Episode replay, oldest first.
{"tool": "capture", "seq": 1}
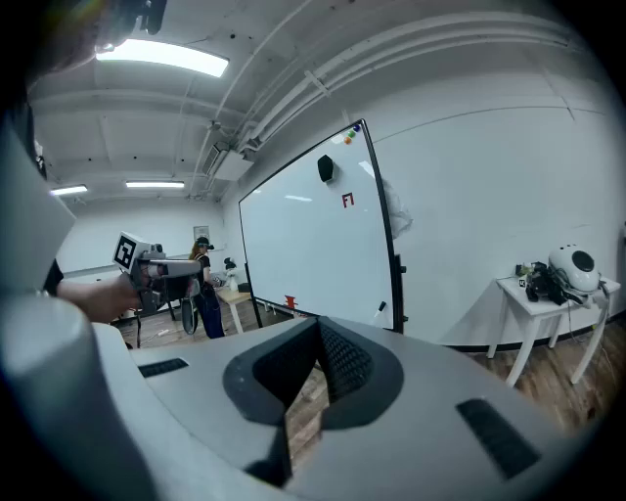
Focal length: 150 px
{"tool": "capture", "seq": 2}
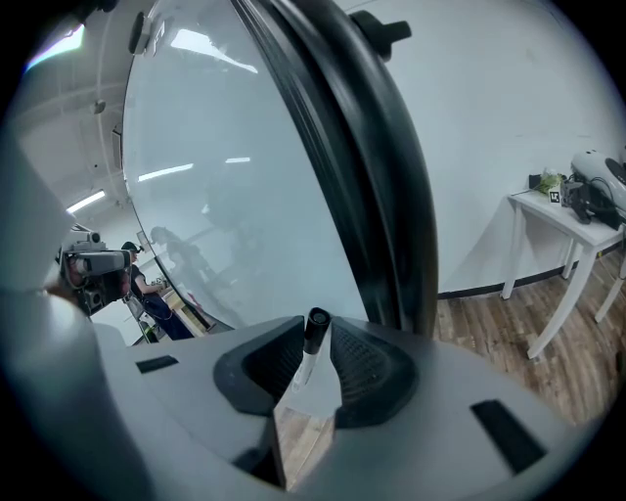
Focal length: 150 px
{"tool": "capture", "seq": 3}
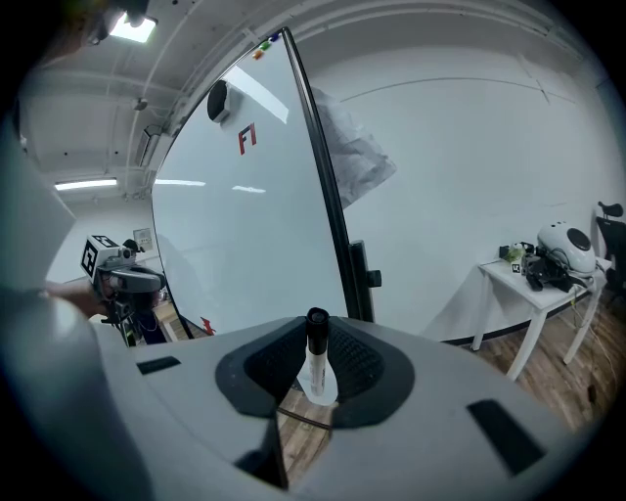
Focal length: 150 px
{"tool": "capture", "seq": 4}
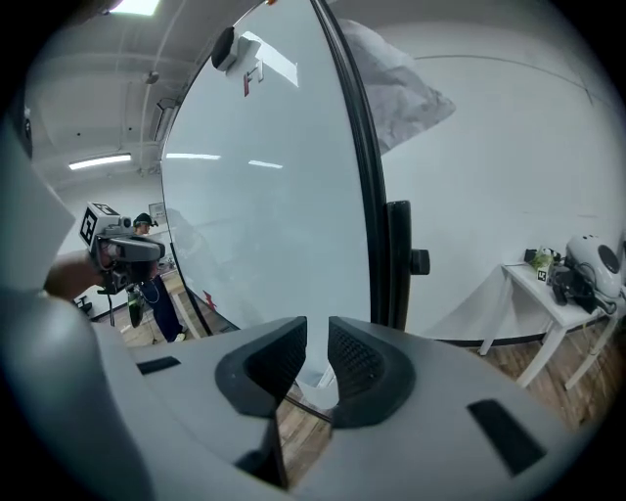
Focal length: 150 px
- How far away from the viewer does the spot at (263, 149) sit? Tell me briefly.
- Roughly 0.6 ft from the viewpoint.
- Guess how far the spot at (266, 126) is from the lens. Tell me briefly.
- About 0.5 ft from the camera.
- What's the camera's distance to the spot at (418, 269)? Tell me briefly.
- It's roughly 0.4 ft from the lens.
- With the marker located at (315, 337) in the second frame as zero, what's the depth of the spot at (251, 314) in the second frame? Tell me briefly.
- Depth difference is 0.3 ft.
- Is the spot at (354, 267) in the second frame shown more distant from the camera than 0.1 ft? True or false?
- True
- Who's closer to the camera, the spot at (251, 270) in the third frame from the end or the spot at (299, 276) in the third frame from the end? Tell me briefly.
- The spot at (299, 276) in the third frame from the end sits closer.
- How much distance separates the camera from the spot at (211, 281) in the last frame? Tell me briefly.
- 1.5 ft.
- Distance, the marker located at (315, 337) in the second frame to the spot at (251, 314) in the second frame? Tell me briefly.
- Approximately 0.4 ft.
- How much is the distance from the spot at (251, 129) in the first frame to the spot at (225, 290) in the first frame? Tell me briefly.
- That's roughly 8.0 ft.
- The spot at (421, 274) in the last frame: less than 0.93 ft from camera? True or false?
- True
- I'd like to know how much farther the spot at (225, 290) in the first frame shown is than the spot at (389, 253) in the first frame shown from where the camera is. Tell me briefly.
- The spot at (225, 290) in the first frame shown sits 4.6 ft further back.
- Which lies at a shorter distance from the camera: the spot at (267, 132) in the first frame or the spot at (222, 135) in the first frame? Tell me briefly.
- Going with the spot at (267, 132) in the first frame.
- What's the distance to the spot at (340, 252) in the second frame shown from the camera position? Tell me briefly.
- 0.3 ft from the camera.
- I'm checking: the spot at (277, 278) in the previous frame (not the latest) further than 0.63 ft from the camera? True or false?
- True
